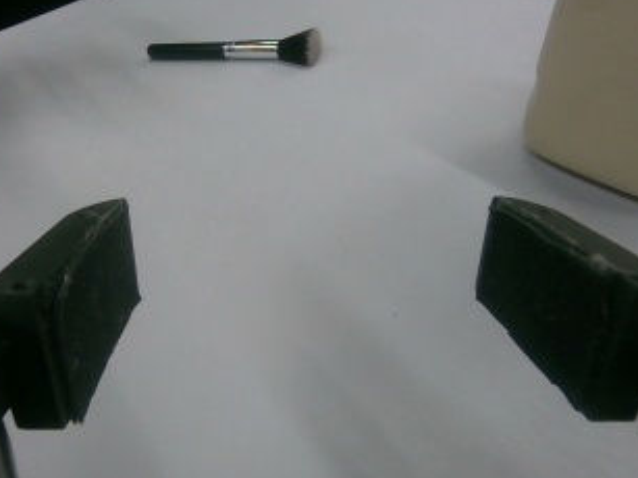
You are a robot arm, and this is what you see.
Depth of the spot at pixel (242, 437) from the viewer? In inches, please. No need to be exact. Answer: 6 inches.
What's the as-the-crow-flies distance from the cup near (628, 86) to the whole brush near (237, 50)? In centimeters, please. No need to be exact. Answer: 26 centimeters.
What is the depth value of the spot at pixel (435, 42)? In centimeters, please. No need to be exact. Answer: 34 centimeters.
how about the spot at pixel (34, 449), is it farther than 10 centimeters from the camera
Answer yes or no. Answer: Yes.
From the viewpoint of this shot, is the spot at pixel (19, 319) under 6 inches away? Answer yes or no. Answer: Yes.
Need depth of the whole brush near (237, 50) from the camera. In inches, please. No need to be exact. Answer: 14 inches.
